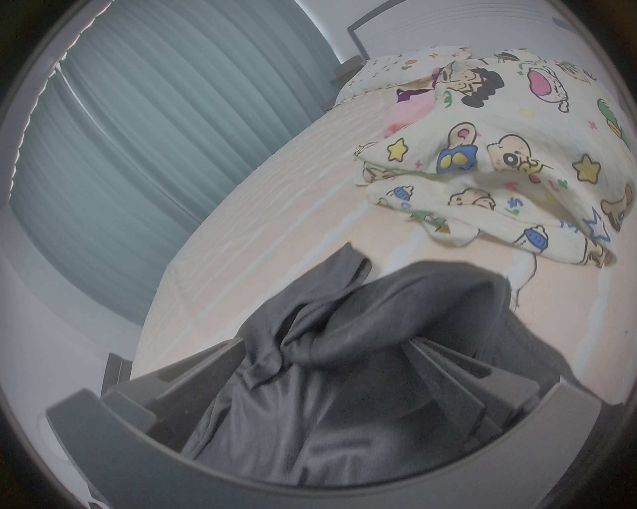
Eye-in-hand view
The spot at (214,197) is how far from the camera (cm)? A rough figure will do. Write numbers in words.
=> one hundred seventeen centimetres
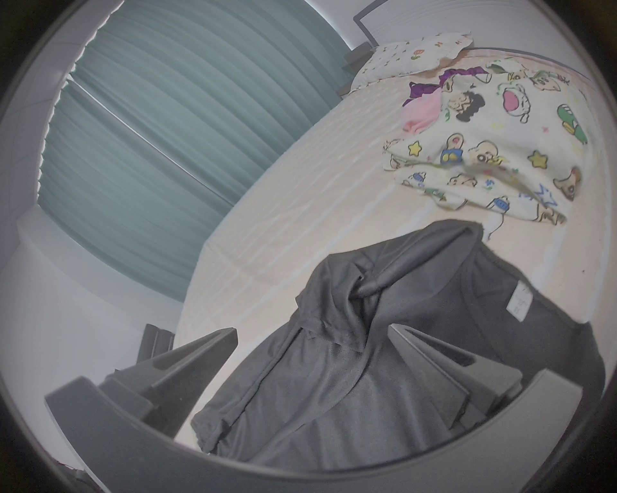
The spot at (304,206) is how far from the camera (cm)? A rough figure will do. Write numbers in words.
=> forty centimetres
